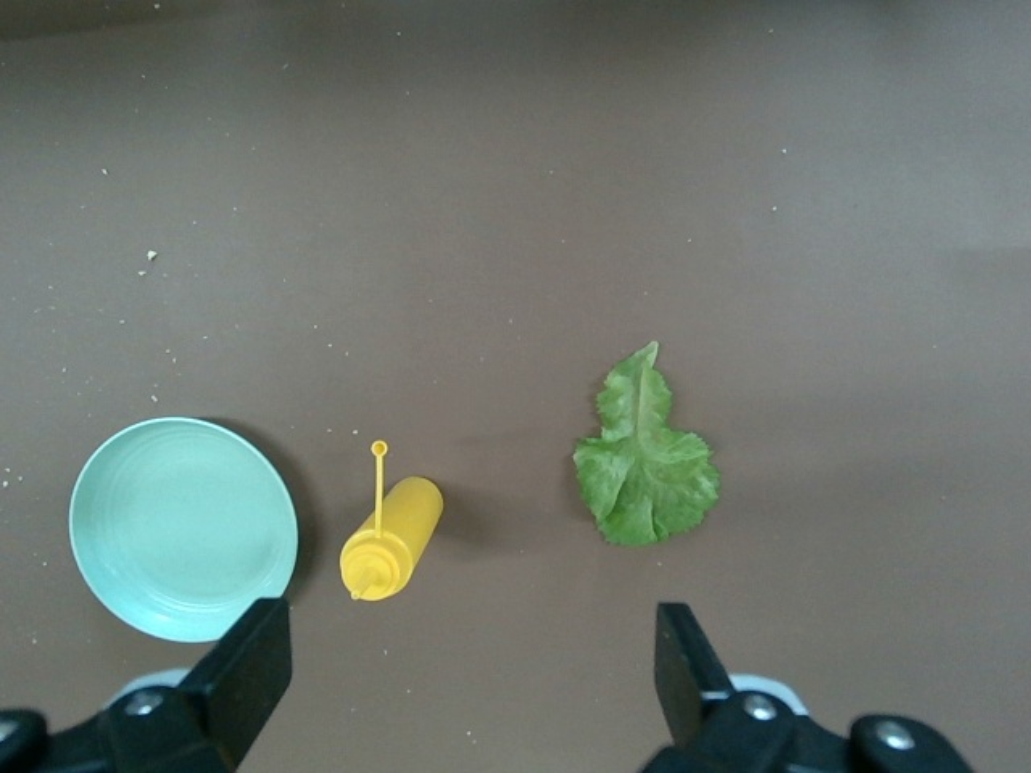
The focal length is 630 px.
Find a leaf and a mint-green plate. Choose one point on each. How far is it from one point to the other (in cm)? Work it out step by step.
Leaf: at (650, 479), depth ≈ 52.4 cm
Mint-green plate: at (181, 519), depth ≈ 54.4 cm
Gap across the image ≈ 40.9 cm
Depth gap = 54.4 - 52.4 = 2.0 cm
Total distance = √(gap across the image² + depth gap²) = √(40.9² + 2.0²) = 40.9 cm
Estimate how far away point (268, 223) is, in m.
0.519
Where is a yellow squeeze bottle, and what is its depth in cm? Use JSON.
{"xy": [380, 554], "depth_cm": 39.0}
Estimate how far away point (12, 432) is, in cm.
54.7
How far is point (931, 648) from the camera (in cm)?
54.3
